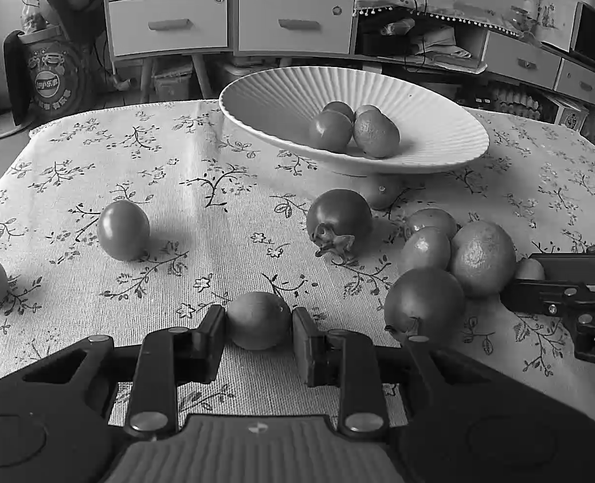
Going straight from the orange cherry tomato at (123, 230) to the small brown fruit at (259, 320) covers 87 mm.
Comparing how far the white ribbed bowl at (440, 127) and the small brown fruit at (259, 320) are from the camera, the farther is the white ribbed bowl.
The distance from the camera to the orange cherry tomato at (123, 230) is 167 mm.
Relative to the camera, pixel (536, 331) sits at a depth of 163 mm.
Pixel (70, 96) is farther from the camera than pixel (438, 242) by 781 mm.
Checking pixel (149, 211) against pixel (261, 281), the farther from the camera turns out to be pixel (149, 211).
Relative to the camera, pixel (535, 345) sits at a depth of 157 mm.
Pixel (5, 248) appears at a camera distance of 172 mm.
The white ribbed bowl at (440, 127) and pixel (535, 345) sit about 186 mm from each other.
